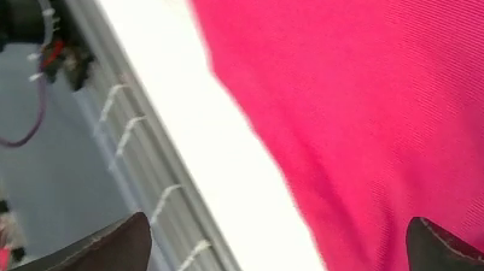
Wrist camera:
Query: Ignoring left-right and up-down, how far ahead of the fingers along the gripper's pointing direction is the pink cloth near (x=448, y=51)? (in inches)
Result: 4.5
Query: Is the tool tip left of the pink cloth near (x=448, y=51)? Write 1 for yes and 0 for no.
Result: 1
